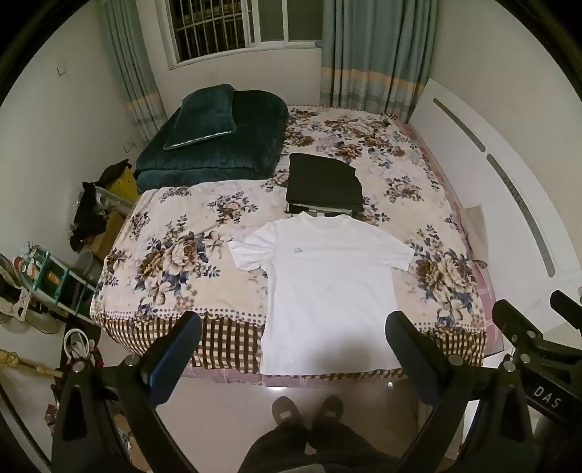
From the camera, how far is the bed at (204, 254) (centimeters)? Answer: 61.5cm
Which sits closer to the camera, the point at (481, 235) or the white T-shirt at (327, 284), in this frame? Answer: the white T-shirt at (327, 284)
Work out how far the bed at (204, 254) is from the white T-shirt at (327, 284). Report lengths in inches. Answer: 14.1in
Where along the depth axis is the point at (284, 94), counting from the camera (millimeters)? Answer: 1495mm
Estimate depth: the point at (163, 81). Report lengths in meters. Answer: 1.280m
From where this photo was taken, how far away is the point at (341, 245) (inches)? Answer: 23.6in
